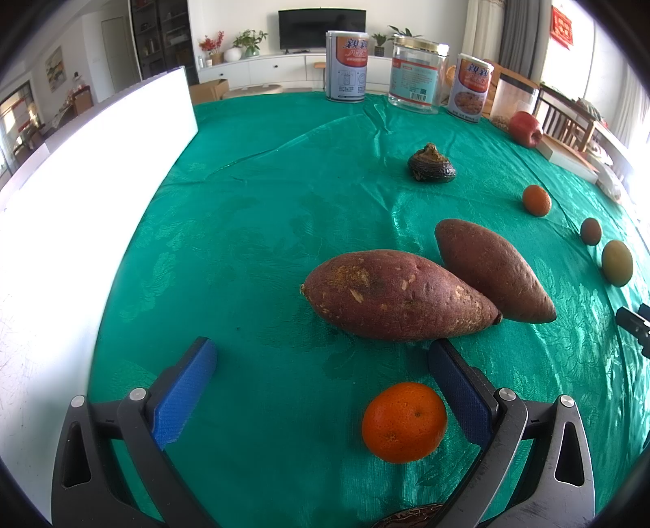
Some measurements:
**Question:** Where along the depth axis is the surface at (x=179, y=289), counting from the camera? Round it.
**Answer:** About 13 cm.

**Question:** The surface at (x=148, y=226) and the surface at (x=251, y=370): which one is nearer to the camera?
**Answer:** The surface at (x=251, y=370).

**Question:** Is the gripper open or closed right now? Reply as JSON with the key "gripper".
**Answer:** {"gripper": "open"}

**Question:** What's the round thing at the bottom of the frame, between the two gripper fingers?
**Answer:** It's an orange citrus fruit, like a tangerine.

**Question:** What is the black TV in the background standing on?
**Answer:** a long white cabinet

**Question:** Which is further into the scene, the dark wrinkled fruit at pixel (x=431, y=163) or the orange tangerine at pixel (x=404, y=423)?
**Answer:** The dark wrinkled fruit.

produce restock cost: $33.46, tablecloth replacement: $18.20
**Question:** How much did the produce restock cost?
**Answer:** $33.46

